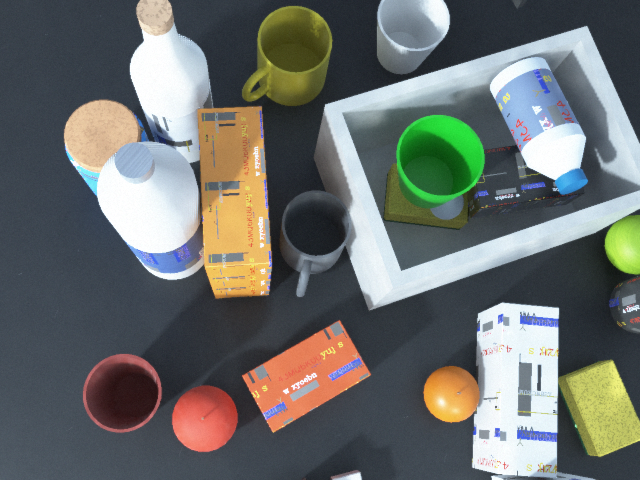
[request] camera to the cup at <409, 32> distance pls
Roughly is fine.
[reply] 40 inches
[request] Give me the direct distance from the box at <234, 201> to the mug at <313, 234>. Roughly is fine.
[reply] 9 inches
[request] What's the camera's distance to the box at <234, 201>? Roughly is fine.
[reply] 29 inches
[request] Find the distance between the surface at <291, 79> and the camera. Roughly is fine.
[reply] 36 inches
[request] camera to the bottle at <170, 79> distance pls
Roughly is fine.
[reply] 29 inches
